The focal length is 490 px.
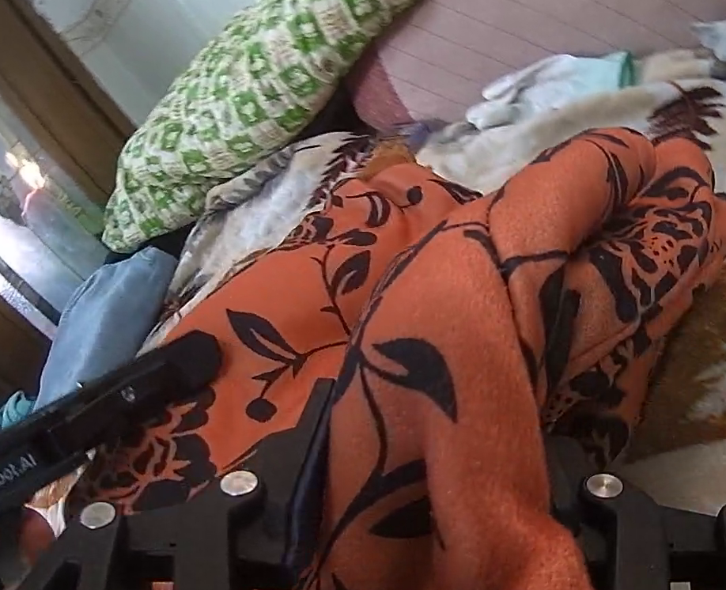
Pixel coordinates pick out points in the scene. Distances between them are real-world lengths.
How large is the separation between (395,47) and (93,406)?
0.48 metres

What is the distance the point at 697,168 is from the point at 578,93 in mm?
286

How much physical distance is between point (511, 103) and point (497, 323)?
410mm

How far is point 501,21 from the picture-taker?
16.16 inches

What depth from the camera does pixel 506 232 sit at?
3.81 inches

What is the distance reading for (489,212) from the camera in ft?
0.34

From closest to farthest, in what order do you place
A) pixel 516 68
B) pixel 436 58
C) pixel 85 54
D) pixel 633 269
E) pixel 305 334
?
1. pixel 633 269
2. pixel 305 334
3. pixel 516 68
4. pixel 436 58
5. pixel 85 54

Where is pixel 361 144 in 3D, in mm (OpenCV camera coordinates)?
(-3, -182, 573)

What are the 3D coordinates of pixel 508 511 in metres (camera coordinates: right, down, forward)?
(0.021, 0.032, 0.065)

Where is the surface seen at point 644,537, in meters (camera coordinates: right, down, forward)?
(0.042, 0.038, 0.059)

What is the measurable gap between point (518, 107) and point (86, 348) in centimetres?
60.6

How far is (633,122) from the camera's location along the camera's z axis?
317 millimetres

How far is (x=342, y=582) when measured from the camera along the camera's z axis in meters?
0.08

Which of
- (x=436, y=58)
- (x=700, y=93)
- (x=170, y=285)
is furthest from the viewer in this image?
(x=170, y=285)

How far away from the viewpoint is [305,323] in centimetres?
19.3

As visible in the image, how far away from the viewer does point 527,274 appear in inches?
3.57

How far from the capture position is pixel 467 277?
0.09m

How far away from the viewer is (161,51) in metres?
1.06

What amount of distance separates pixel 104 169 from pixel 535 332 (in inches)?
53.15

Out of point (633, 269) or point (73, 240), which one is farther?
point (73, 240)

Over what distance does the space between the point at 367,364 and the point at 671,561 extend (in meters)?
0.07

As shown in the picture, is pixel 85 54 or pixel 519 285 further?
pixel 85 54

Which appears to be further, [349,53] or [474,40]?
[349,53]
